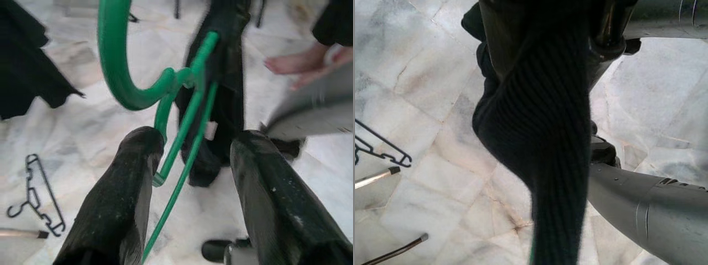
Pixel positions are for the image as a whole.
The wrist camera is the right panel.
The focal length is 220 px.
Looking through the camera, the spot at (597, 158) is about 37.6 centimeters away.
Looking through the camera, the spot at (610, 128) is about 77.6 centimeters away.
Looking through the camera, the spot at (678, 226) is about 21.6 centimeters away.
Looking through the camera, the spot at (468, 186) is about 84.1 centimeters away.
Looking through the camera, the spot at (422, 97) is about 74.7 centimeters away.
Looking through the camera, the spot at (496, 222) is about 89.2 centimeters away.
